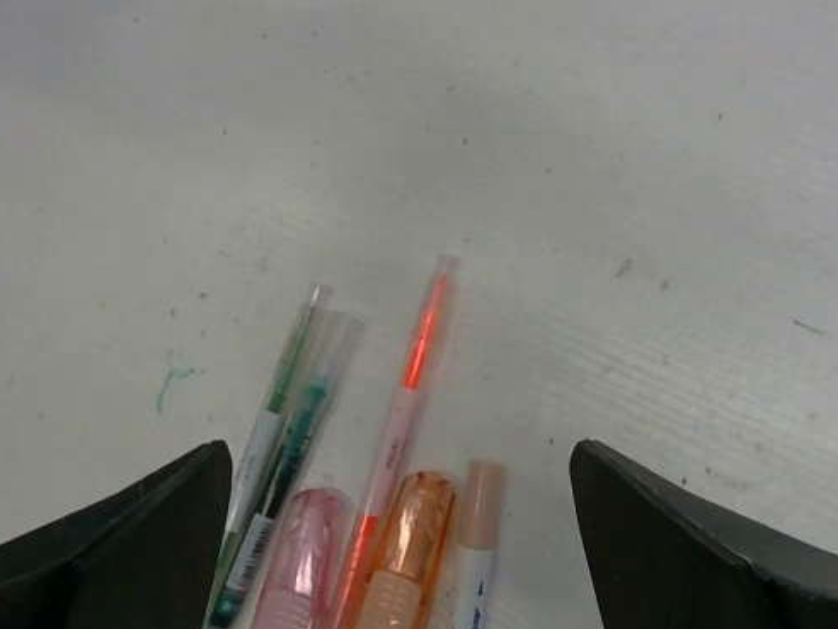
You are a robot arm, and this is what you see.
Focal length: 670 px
**Which direction, right or left, takes the gripper closer to the white pen at (481, 505)?**
right

**Up or down in the image: which way must the chunky orange highlighter at (385, 621) move to reach the white pen at (481, 505)?**
up

**Does a forward move of 2 inches take the gripper's fingertips past the white pen at (481, 505)? True or false?**
true

